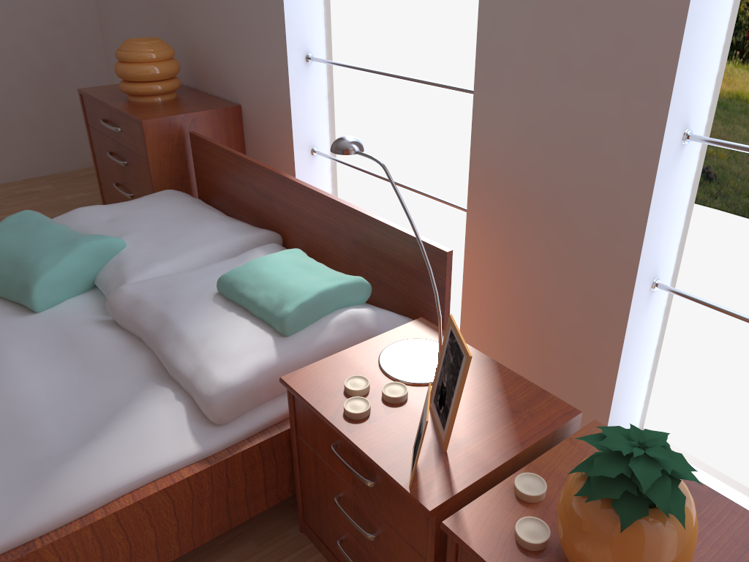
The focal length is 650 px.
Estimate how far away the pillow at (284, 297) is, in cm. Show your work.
Edges: (217, 281), (370, 293)
Physical size ≈ 38.8 cm
Size in the image = √((370 - 217)² + (293 - 281)²) = 153 px
Depth = focal length · physical size / size in the image = 650 · 38.8 / 153 = 164.8 cm
